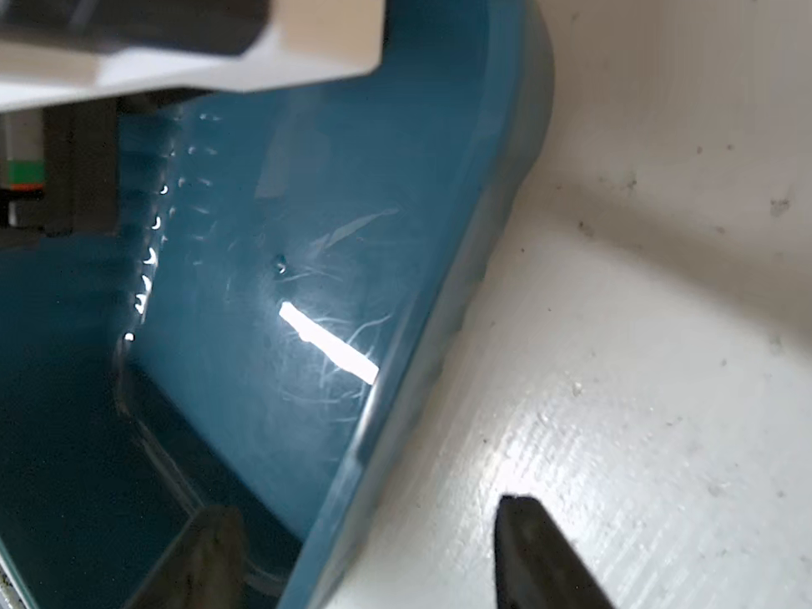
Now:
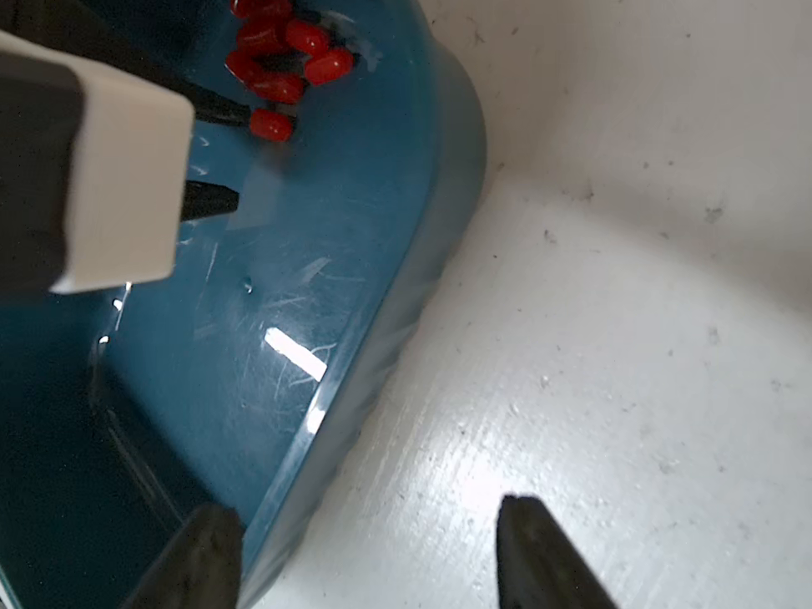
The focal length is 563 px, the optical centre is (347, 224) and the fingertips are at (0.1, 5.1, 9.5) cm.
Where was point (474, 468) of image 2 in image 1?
[497, 479]
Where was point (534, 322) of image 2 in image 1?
[567, 323]
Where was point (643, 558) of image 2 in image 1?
[686, 586]
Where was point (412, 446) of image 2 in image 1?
[438, 454]
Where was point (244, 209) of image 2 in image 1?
[268, 175]
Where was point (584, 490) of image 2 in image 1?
[620, 509]
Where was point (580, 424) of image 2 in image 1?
[617, 438]
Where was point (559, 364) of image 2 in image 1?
[594, 371]
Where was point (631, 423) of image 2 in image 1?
[675, 438]
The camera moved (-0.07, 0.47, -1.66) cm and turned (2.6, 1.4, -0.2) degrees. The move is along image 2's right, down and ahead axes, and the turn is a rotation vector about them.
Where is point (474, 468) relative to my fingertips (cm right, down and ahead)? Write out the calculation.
In image 1: (497, 479)
Lens distortion: small
Without the rotation = (497, 479) rotated by (-2.6, -1.4, 0.2) degrees = (485, 509)
Parallax in y = 509 − 468 = 41 px
Pixels from centre = 509 − 224 = 285 px
Depth = (focal length × move down − pixels from centre × move ahead) / parallax = (563 × 0.47 − 285 × (-1.66)) / 41 = (264.61 − (-473.1)) / 41 = 737.71 / 41 = 18.0 cm
Right of the camera ≈ 4.1 cm
Down from the camera ≈ 7.3 cm
Offset = (right, down, depth) − fingertips = (4.1, 7.3, 18.0) − (0.1, 5.1, 9.5) = (4.0, 2.2, 8.5) cm
Would the fingertips close on that exact spot? no
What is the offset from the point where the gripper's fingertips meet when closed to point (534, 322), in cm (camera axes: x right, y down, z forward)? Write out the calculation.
In image 1: (567, 323)
Lens distortion: small
Without the rotation = (567, 323) rotated by (-2.6, -1.4, 0.2) degrees = (553, 349)
Parallax in y = 349 − 322 = 27 px
Pixels from centre = 349 − 224 = 125 px
Depth = (focal length × move down − pixels from centre × move ahead) / parallax = (563 × 0.47 − 125 × (-1.66)) / 27 = (264.61 − (-207.5)) / 27 = 472.11 / 27 = 17.5 cm
Right of the camera ≈ 5.8 cm
Down from the camera ≈ 2.8 cm
Offset = (right, down, depth) − fingertips = (5.8, 2.8, 17.5) − (0.1, 5.1, 9.5) = (5.7, -2.3, 8.0) cm
Would the fingertips close on that exact spot? no
